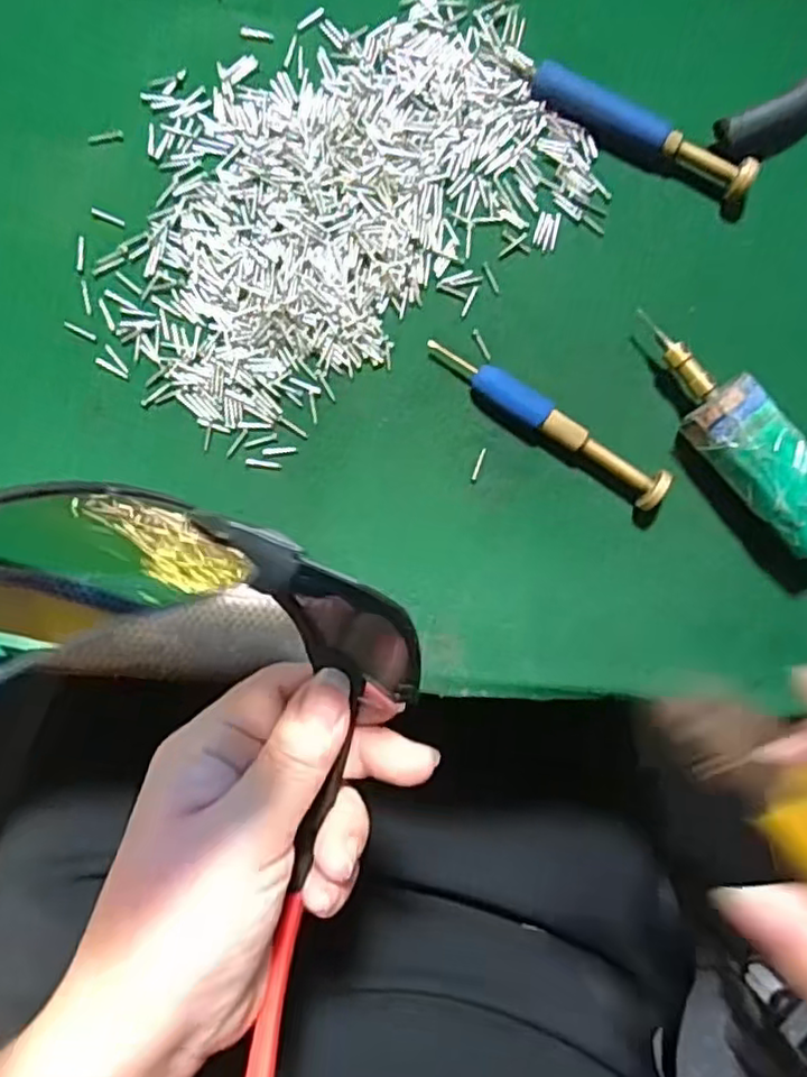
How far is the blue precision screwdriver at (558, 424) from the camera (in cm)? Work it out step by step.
Edges: (427, 348), (666, 496)
Actual size parallel to the image plane ≈ 10.1 cm
Apparent size = √((666 - 427)² + (496 - 348)²) = 281 px
Focal length ≈ 730 px
Distance = focal length · actual size / apparent size = 730 · 10.1 / 281 = 26.2 cm
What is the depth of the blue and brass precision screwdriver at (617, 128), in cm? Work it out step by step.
Edges: (508, 62), (754, 181)
Actual size parallel to the image plane ≈ 9.9 cm
Apparent size = √((754 - 508)² + (181 - 62)²) = 273 px
Distance = focal length · actual size / apparent size = 730 · 9.9 / 273 = 26.5 cm
